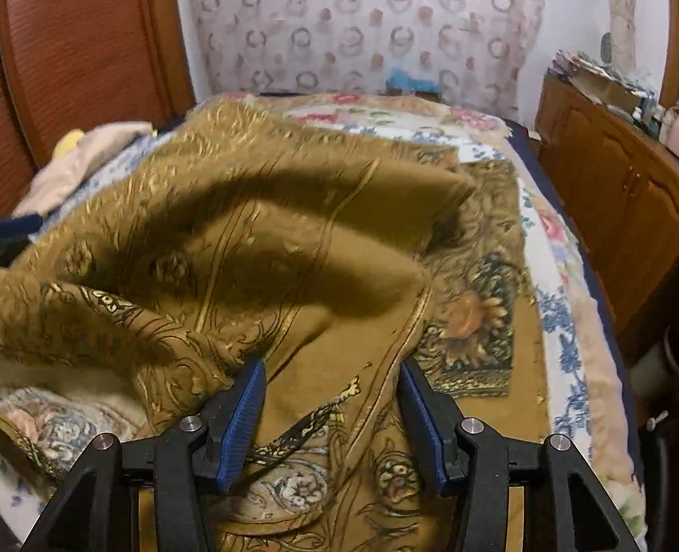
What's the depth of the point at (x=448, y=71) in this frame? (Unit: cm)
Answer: 155.5cm.
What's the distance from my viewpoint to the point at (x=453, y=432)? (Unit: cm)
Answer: 7.1cm.
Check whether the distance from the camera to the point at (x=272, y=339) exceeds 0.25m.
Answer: Nope.
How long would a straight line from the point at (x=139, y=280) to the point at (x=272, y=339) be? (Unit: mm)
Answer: 61mm.
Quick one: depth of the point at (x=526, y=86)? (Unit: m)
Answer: 1.475m.
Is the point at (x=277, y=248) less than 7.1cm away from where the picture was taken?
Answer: Nope.
